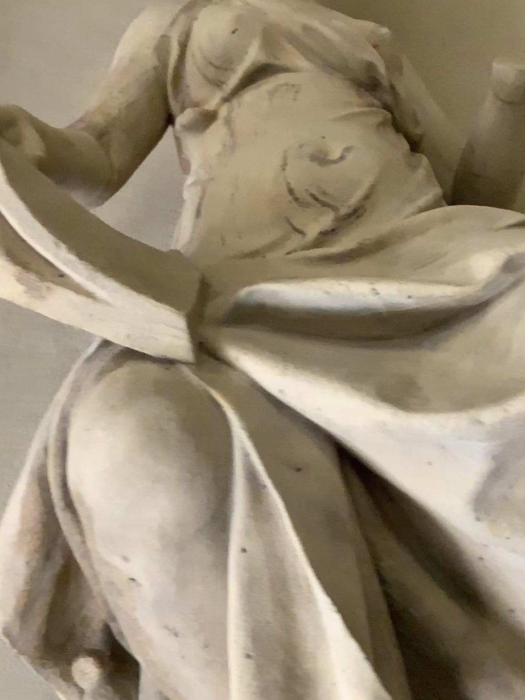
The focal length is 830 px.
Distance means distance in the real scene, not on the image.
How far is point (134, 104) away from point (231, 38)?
0.95 feet

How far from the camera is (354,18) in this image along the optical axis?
7.42 feet

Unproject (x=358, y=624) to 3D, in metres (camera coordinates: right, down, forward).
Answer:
(0.11, 0.32, 0.98)

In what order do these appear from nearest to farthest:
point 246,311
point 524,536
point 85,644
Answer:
point 524,536 < point 246,311 < point 85,644

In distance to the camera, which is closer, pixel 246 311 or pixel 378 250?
pixel 246 311

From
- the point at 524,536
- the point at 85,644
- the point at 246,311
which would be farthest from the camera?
the point at 85,644

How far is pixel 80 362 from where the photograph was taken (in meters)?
1.23

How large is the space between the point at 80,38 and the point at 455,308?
213cm

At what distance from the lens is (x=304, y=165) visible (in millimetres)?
1784

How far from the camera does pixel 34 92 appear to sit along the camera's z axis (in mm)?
2677

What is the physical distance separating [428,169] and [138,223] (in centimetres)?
103

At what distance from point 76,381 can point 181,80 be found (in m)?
1.18

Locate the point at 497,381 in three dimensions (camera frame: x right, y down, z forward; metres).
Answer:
(0.30, 0.04, 1.04)

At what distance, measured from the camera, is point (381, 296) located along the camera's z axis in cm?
119

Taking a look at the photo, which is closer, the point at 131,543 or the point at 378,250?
the point at 131,543

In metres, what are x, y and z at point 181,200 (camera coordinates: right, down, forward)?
(-0.24, -0.44, 2.46)

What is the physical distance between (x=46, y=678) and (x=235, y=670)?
1.97ft

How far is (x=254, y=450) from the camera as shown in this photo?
108 cm

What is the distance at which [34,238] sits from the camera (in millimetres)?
1150

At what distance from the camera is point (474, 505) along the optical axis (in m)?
1.04

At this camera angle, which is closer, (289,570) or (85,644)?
(289,570)

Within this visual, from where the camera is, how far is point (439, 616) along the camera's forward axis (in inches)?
42.4

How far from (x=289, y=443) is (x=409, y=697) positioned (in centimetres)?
38
